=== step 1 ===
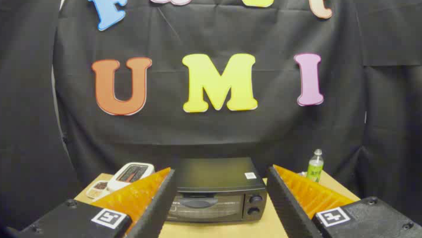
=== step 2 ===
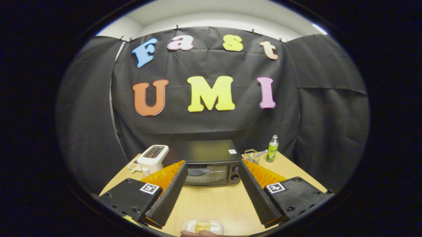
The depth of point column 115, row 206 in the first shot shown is 0.09 meters.
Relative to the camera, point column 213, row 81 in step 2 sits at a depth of 0.76 meters.
